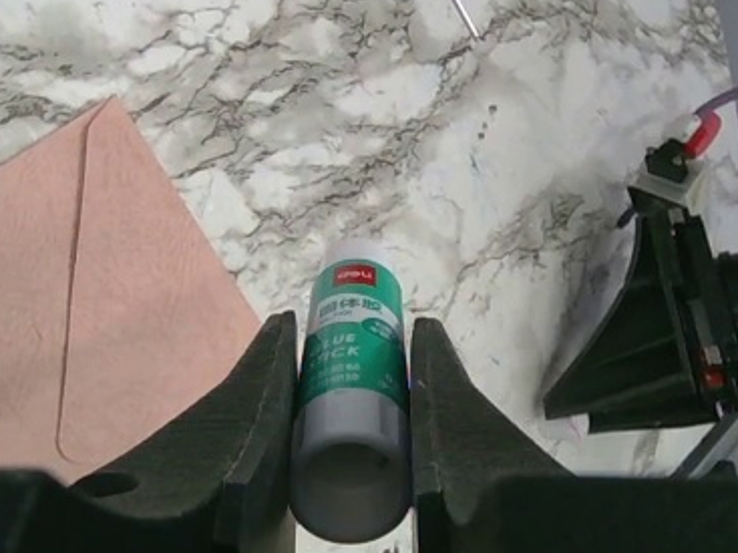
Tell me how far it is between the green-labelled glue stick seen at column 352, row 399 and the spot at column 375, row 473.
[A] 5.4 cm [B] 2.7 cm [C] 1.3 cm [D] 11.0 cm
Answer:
[B]
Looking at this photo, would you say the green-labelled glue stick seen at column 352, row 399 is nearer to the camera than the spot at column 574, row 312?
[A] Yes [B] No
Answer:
[A]
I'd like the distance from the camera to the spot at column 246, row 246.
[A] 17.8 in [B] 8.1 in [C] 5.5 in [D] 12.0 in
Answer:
[D]
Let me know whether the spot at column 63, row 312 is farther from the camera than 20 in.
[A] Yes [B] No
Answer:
[B]
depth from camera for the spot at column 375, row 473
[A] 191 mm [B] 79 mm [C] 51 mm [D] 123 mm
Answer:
[B]
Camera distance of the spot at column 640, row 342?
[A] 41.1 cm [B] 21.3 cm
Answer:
[A]
